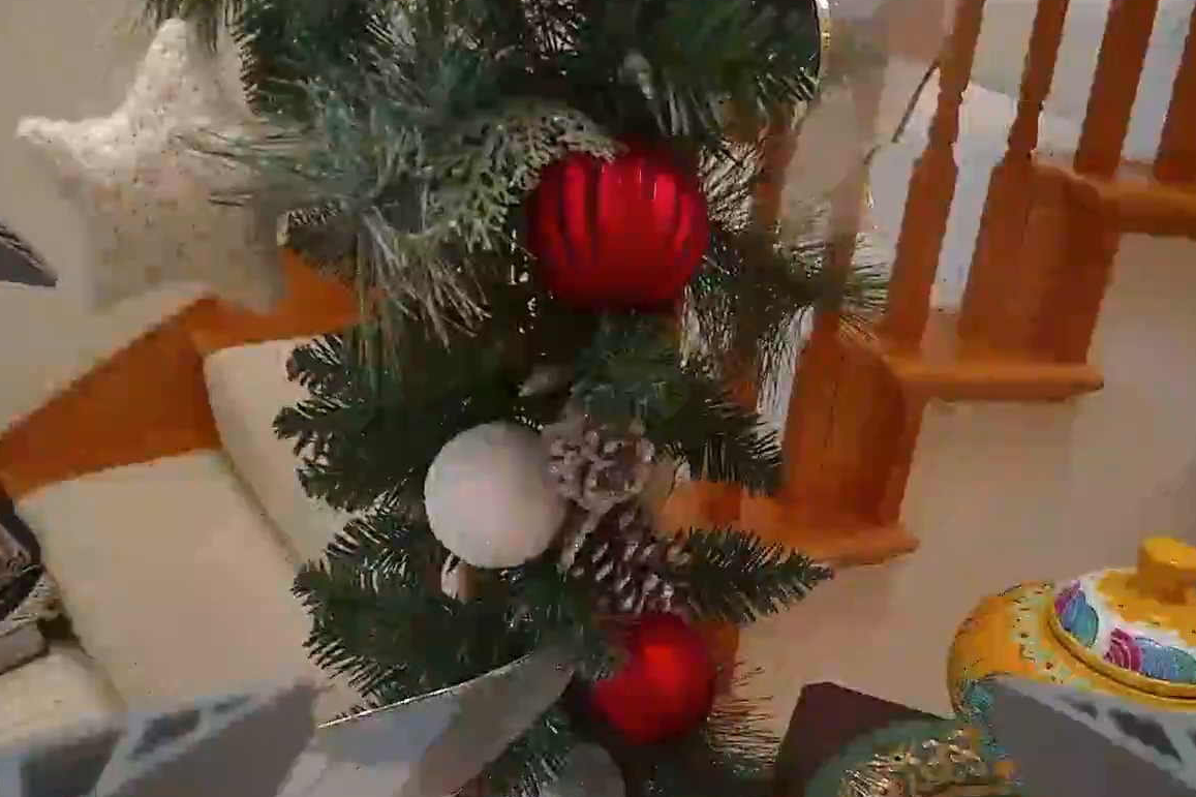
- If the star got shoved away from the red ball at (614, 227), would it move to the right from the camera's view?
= no
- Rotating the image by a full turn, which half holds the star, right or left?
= left
